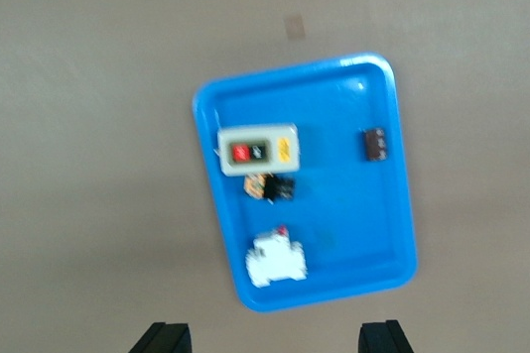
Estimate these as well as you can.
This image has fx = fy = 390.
Question: teleop here, will the blue tray fit between the pads at 11 cm open?
Answer: nope

Question: What is the distance between the camera and the blue tray?
Answer: 56.8 cm

